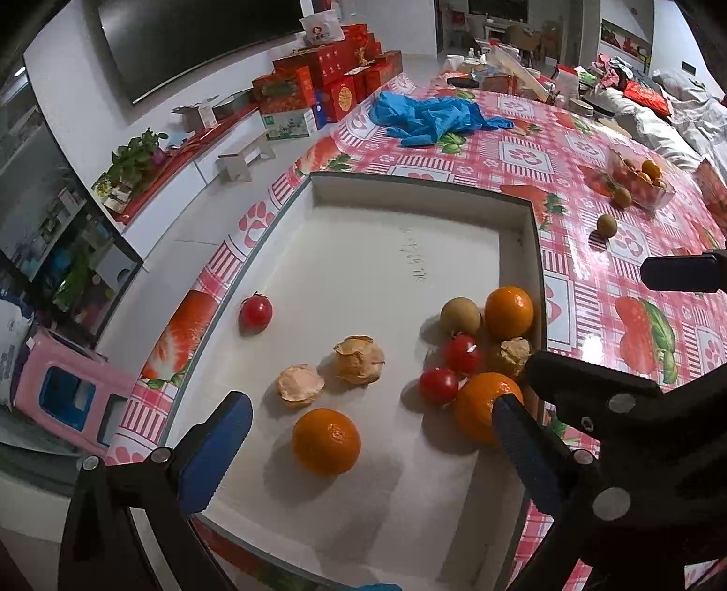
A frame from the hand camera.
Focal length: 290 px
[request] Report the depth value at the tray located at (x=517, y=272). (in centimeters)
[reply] 20.8 cm
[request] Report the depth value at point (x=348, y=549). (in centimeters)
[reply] 11.7 cm
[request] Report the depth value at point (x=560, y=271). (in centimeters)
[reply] 20.8 cm
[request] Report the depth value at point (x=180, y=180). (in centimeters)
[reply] 118.5 cm
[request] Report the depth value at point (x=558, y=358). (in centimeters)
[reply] 7.4 cm
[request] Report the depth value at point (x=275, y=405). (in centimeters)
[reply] 17.3 cm
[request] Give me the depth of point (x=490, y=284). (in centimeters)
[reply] 20.5 cm
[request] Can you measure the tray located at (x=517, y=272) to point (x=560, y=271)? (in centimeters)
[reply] 4.7 cm
